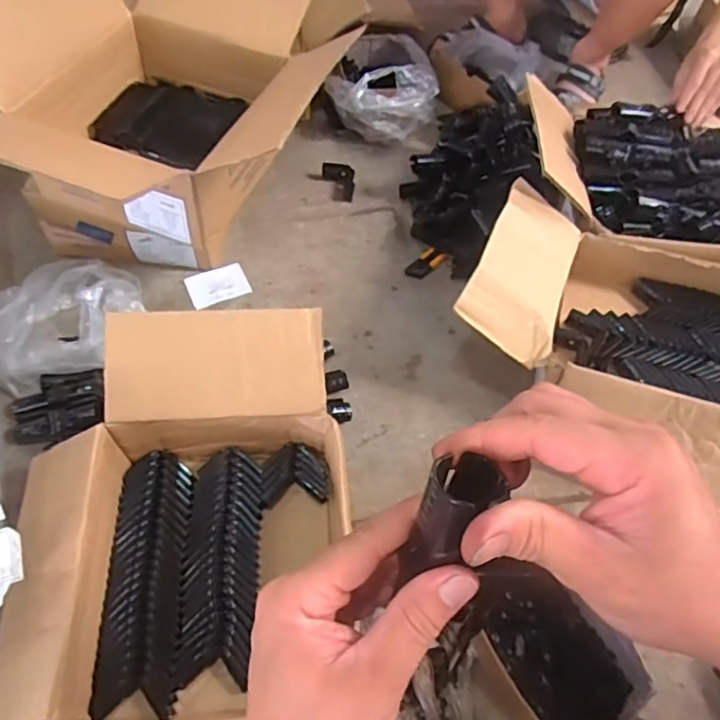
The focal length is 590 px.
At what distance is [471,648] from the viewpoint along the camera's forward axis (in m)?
0.703

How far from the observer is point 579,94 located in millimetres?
1285

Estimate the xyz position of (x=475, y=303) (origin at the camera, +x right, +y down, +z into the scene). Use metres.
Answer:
(0.153, -0.075, 0.787)

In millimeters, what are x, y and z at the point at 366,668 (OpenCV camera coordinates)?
(3, 130, 250)

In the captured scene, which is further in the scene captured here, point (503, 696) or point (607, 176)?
point (607, 176)

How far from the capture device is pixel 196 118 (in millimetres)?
1048

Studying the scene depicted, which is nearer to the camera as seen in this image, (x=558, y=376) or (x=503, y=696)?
(x=503, y=696)

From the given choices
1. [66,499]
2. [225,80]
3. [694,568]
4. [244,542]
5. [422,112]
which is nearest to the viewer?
[694,568]

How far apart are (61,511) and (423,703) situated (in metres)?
0.466

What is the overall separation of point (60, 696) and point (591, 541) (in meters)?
0.557

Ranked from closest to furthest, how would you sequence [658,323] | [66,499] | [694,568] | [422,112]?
[694,568], [66,499], [658,323], [422,112]

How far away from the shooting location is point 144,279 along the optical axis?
3.265 feet

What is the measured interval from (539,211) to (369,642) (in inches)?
30.27

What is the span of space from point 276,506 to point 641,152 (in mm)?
783

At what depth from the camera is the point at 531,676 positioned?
697mm

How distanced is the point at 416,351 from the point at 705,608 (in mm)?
726

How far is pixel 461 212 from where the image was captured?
1016 millimetres

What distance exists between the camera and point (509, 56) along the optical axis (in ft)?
4.228

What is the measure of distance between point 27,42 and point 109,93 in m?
0.147

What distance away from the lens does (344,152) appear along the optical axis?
4.001 feet

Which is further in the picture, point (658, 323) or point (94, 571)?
point (658, 323)

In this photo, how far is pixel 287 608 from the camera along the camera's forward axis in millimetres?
265

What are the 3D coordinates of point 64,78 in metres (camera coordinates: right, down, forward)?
(-0.449, -0.429, 0.900)
